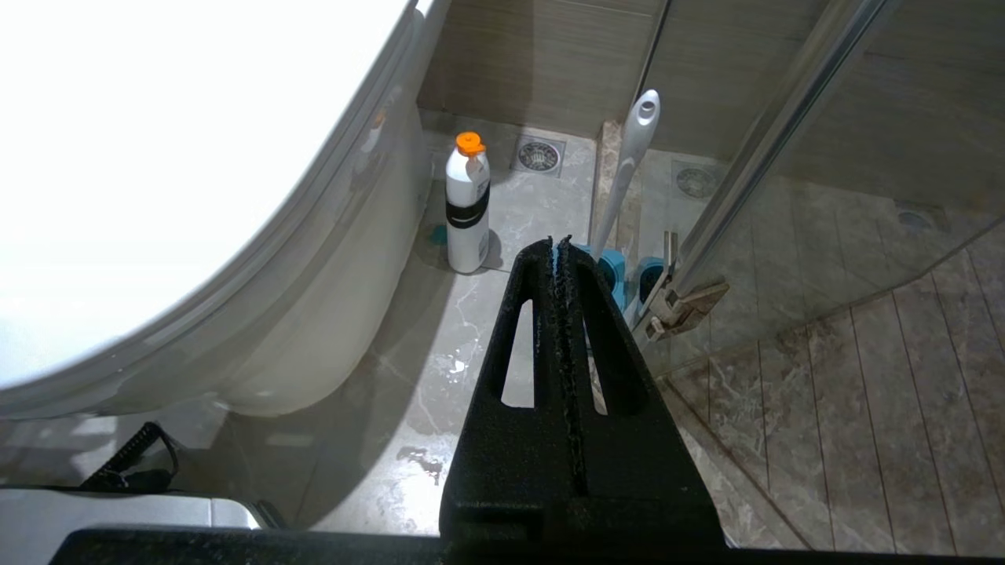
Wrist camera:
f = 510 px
(1) Width of the white bottle please. A rough figure will do.
Solution: about 2 inches
